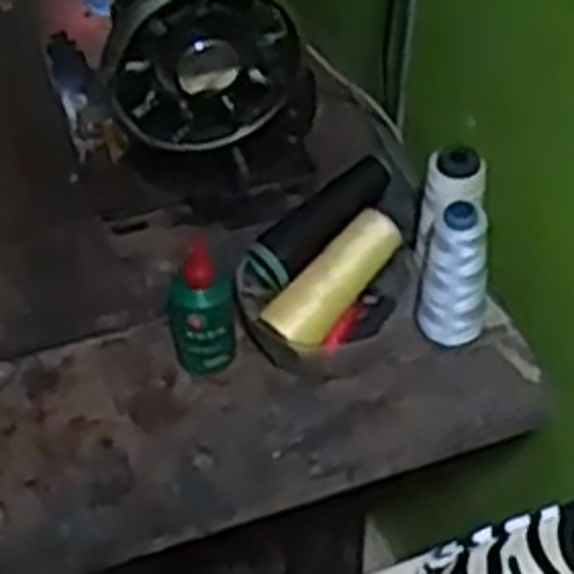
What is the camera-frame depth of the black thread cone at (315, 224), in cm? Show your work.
Edge pixels: (242, 288), (383, 161)
Actual size across the view ≈ 13.2 cm
Apparent size = √((383 - 242)² + (288 - 161)²) = 190 px
Focal length ≈ 1190 px
Depth = focal length · actual size / apparent size = 1190 · 13.2 / 190 = 82.7 cm
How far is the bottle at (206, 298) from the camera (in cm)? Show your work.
Edge pixels: (195, 240), (214, 373)
Actual size across the view ≈ 9.1 cm
Apparent size = √((214 - 195)² + (373 - 240)²) = 134 px
Depth = focal length · actual size / apparent size = 1190 · 9.1 / 134 = 80.8 cm
